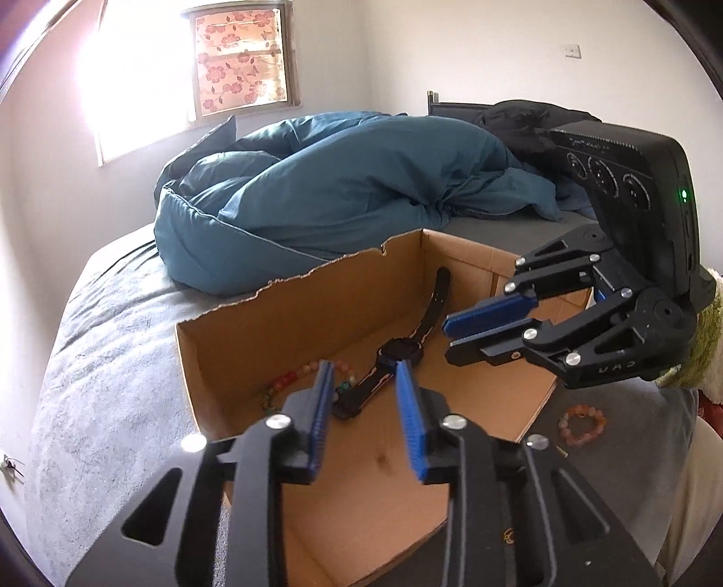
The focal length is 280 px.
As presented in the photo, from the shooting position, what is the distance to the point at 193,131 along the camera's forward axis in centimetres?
126.8

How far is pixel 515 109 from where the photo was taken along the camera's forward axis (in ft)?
2.55

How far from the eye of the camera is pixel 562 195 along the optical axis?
82.8 cm

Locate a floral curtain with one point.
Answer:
[242, 58]

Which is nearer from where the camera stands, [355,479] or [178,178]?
[355,479]

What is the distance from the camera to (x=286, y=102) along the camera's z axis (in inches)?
60.81

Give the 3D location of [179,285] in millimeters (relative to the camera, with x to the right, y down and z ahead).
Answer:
(-402, -43, 519)

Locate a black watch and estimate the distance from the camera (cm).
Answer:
(400,351), 30.0 cm

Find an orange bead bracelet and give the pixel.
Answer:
(584, 424)

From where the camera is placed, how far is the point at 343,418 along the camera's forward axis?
247mm

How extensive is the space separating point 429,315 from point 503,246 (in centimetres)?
37.6

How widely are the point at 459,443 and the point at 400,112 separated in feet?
7.35

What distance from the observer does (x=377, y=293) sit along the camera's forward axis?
333 millimetres

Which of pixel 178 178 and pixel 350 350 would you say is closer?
pixel 350 350

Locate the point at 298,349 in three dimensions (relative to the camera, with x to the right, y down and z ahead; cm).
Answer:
(-6.8, 4.7, 29.1)

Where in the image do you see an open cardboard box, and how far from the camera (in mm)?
(270, 330), 262 mm

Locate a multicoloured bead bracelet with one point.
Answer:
(288,379)

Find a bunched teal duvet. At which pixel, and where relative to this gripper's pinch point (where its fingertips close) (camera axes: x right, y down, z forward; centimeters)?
[343,189], offset (-3.2, -24.8, 35.2)

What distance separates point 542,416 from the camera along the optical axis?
0.22 metres

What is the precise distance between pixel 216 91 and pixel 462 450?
6.932 feet

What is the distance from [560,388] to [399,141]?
521 millimetres

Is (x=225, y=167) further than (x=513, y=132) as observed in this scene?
No

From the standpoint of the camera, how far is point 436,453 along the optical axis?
7.4cm
